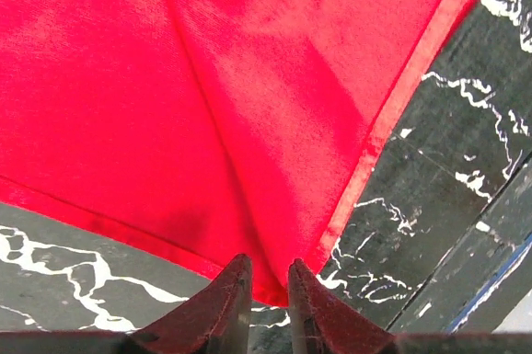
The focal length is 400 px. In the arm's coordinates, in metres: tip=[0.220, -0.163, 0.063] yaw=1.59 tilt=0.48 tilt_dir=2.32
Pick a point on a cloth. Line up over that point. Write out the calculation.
Cloth: at (174, 117)
Where the gripper would land: (232, 202)
Gap right in the picture ≈ -0.021 m
Gap up in the picture ≈ 0.043 m
Picture right, in the arm's axes = (cos(yaw), sin(yaw)) = (cos(1.59), sin(1.59)) = (-0.019, 1.000)
Picture up, in the arm's axes = (-sin(yaw), cos(yaw)) = (-1.000, -0.019)
Move = gap right × picture right + gap up × picture up = -0.021 × (-0.019, 1.000) + 0.043 × (-1.000, -0.019) = (-0.043, -0.022) m
Target = tip + move = (0.220, -0.163) + (-0.043, -0.022) = (0.177, -0.185) m
Length of the move = √((-0.043)² + (-0.022)²) = 0.048 m
Already lined up (within 0.02 m)? 0.048 ≥ 0.02, so no
